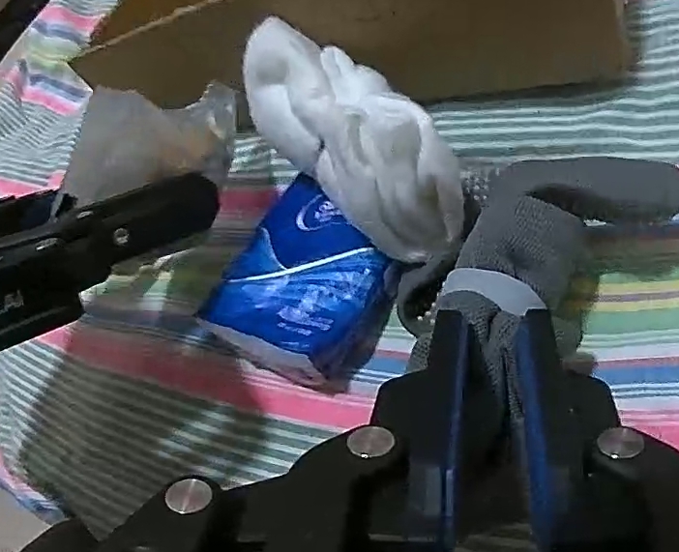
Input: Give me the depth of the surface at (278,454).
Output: 186 mm
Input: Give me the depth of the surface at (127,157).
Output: 186 mm
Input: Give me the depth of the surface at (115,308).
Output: 257 mm
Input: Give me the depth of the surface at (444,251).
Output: 164 mm
